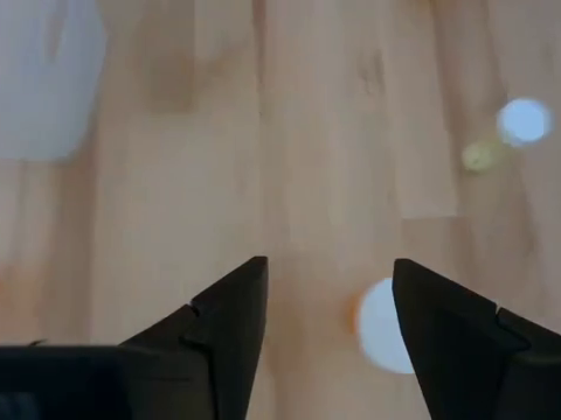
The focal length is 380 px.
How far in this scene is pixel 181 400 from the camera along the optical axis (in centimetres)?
5.0

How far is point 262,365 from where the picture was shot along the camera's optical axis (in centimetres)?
23.3

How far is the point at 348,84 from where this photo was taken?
0.276 metres

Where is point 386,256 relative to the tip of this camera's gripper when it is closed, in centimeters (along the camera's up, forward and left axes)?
(-1.1, 13.9, -5.4)

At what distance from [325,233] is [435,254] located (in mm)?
75

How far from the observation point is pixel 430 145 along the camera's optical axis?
0.265 m

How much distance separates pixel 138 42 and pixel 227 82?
0.073 metres

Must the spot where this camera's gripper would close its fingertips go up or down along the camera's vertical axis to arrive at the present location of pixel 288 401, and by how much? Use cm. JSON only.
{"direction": "down", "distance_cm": 9.7}

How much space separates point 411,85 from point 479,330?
0.249 meters

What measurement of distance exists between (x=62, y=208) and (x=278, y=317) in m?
0.159

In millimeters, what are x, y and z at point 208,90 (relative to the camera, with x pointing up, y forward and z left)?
(86, 275, 51)

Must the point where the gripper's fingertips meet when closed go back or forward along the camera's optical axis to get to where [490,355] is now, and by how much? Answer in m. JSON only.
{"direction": "back", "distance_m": 0.049}

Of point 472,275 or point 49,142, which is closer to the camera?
point 472,275

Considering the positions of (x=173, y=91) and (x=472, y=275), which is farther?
(x=173, y=91)

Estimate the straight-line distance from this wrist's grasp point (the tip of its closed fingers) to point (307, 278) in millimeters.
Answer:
138

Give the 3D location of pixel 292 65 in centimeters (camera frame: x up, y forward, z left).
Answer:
(10.6, 27.9, -0.9)

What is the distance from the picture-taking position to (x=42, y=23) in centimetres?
28.6

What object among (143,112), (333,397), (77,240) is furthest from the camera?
(143,112)

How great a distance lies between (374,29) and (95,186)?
232mm

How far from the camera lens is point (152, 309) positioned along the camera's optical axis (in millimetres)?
240

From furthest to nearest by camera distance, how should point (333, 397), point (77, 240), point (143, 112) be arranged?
1. point (143, 112)
2. point (77, 240)
3. point (333, 397)

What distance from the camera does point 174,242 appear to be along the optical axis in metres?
0.250

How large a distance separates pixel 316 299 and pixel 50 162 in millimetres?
199

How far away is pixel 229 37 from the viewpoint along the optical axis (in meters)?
0.285

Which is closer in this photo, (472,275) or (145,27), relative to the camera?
(472,275)

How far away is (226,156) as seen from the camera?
263 millimetres

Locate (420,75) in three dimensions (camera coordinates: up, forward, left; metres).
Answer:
(0.101, 0.277, -0.105)
